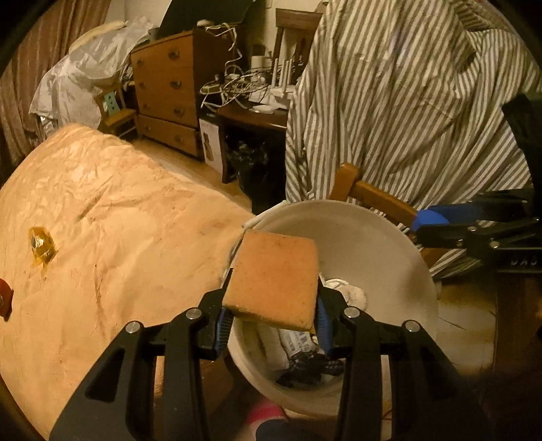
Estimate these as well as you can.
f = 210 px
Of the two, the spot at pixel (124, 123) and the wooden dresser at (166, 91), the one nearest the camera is the wooden dresser at (166, 91).
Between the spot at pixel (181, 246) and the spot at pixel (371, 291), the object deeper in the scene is the spot at pixel (371, 291).
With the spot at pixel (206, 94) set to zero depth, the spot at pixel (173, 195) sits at -0.57 meters.
